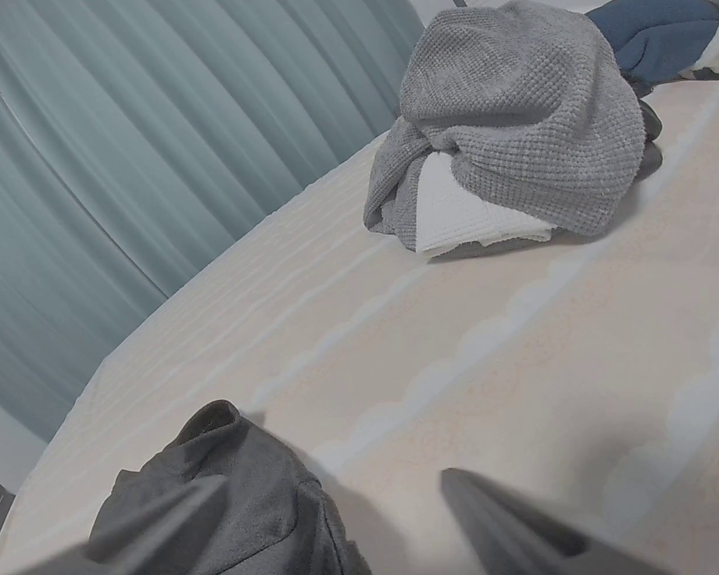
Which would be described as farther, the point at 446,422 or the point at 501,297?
the point at 501,297

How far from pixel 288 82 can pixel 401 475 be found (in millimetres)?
1379

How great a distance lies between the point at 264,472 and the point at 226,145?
1.287m

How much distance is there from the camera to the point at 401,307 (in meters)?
0.173

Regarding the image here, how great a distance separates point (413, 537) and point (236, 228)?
1298mm

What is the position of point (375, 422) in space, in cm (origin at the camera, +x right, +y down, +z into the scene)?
(0.8, 5.6, 11.8)

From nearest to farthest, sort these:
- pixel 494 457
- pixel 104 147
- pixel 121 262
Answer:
pixel 494 457 < pixel 104 147 < pixel 121 262

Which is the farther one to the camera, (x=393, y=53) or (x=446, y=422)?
(x=393, y=53)

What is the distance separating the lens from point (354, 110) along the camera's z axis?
1.212 meters

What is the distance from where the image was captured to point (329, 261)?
0.976 feet

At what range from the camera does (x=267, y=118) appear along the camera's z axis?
3.650 feet

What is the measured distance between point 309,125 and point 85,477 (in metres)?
1.305

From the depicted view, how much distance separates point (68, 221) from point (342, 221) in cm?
143.2

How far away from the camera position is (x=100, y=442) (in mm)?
278

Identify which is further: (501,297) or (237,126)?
(237,126)

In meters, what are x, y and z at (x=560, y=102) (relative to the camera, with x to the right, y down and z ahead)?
(0.092, -0.086, 0.114)

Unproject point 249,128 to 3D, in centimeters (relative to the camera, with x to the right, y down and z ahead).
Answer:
(-42.5, -64.9, 110.4)

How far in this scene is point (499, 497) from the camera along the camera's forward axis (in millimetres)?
68

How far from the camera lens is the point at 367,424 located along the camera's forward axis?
0.120 metres

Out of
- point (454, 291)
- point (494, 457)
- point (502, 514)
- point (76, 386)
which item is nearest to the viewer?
point (502, 514)

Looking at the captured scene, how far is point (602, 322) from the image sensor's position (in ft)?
0.320

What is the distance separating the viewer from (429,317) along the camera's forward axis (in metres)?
0.153

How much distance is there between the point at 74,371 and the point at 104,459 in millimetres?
1690
